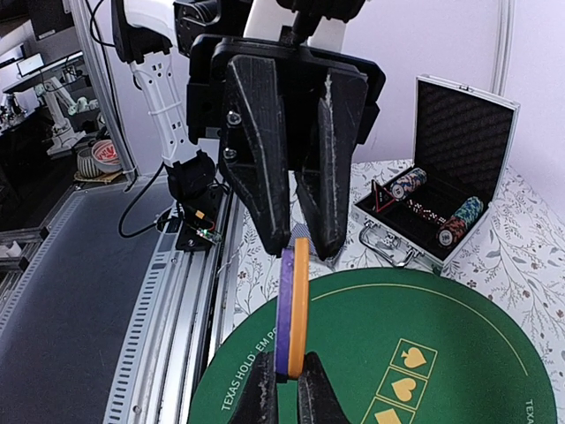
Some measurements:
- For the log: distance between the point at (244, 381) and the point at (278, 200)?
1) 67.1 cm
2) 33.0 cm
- 2)
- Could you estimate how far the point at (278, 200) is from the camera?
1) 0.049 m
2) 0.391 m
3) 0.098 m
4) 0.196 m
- 3)
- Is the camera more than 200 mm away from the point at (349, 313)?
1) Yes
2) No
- 1)
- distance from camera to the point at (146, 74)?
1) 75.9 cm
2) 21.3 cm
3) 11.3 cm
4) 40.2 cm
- 4)
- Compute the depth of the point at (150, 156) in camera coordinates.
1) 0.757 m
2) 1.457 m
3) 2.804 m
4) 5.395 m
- 1)
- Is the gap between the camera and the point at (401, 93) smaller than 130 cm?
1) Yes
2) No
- 1)
